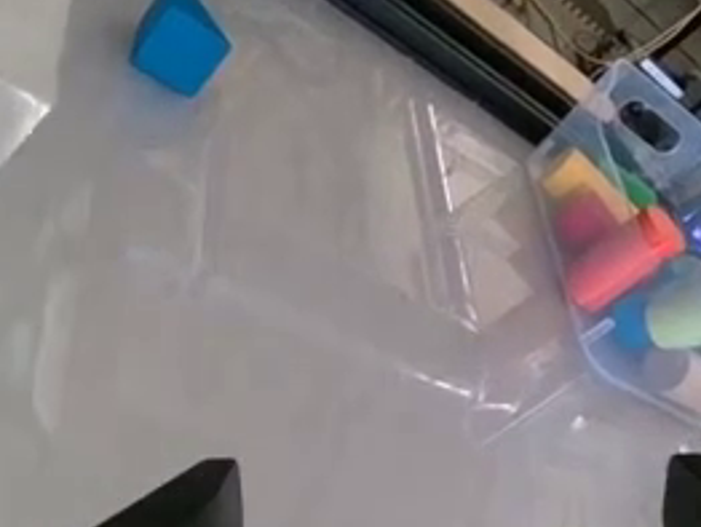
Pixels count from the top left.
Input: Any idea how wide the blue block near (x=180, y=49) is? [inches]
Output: 1.3 in
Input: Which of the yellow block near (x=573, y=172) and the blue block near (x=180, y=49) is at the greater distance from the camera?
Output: The yellow block
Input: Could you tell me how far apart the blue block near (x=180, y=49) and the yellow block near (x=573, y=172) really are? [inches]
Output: 10.4 in
